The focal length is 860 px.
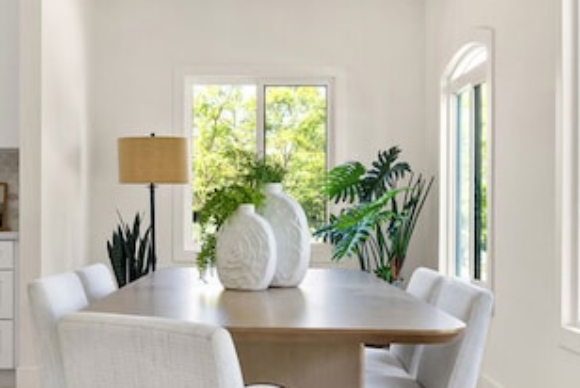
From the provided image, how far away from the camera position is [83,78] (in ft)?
19.0

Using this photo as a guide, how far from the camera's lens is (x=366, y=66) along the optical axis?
20.5 ft

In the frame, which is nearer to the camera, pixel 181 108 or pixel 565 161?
pixel 565 161

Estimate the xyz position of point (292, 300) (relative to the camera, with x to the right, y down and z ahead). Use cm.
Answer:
(1, 30, 242)

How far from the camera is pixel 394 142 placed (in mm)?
6250

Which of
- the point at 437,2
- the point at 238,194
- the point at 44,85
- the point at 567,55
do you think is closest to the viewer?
the point at 238,194

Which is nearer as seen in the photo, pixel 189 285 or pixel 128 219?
pixel 189 285

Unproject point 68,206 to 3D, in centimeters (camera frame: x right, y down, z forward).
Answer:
(-139, 8, 537)

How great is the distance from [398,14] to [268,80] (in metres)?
1.05

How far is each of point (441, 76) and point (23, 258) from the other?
114 inches

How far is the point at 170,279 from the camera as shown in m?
3.15

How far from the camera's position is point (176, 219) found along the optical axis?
20.1 ft

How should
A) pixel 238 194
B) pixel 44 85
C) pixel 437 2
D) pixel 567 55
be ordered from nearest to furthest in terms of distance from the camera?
pixel 238 194, pixel 567 55, pixel 44 85, pixel 437 2

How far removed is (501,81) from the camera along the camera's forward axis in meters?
4.35

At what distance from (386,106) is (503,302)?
2.29 metres

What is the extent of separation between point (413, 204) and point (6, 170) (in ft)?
8.71

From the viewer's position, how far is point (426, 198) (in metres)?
6.11

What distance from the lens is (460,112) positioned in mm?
5650

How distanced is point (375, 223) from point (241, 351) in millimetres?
3417

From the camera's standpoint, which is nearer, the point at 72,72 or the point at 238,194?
the point at 238,194

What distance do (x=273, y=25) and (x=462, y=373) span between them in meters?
4.29

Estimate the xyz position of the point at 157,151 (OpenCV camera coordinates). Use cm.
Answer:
(-81, -26, 522)

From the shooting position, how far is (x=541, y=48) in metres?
3.74
